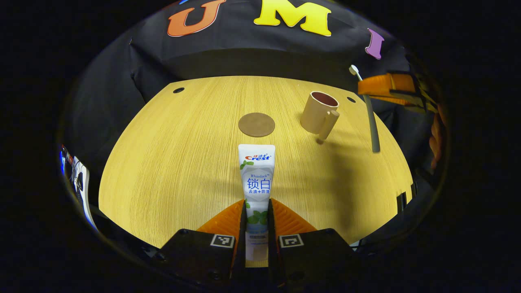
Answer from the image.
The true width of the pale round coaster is 3.7 inches.
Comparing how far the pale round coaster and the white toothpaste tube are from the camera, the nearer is the white toothpaste tube.
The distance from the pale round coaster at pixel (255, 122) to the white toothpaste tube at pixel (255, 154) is 8.5 inches.
